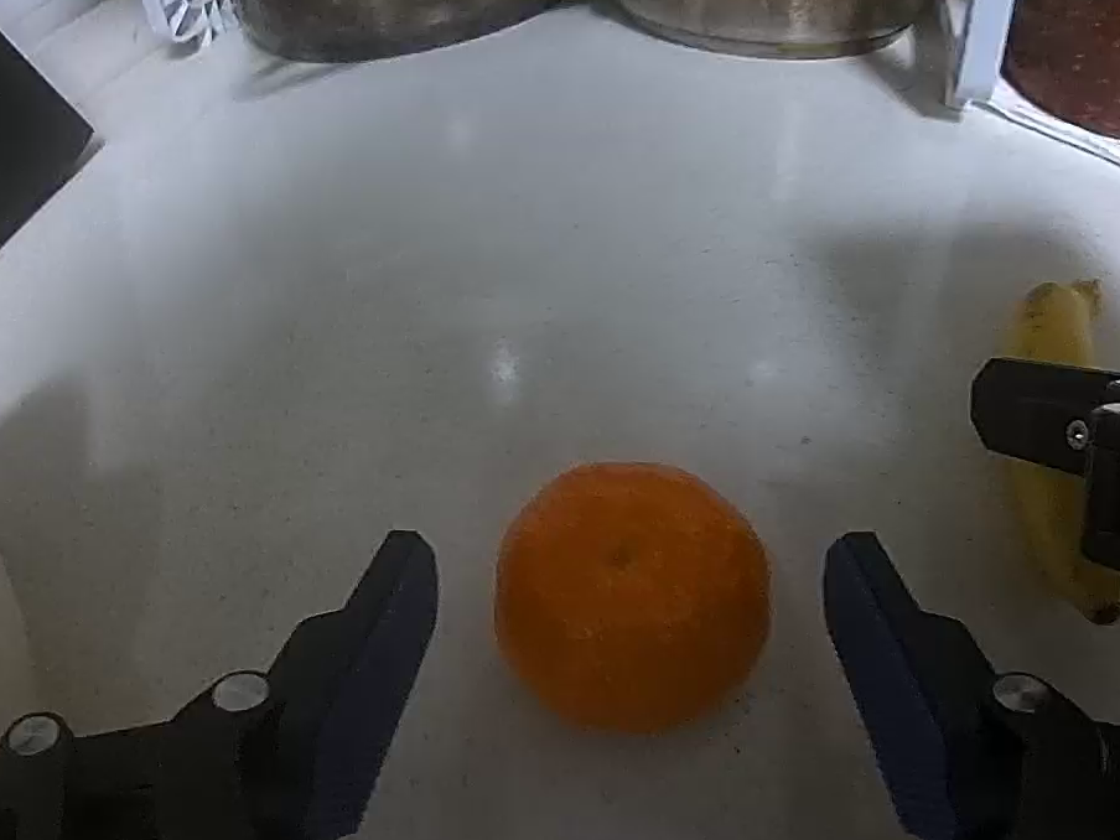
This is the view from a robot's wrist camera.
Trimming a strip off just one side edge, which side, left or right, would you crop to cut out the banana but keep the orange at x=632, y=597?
Right
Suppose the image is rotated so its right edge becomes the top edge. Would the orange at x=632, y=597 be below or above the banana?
Below
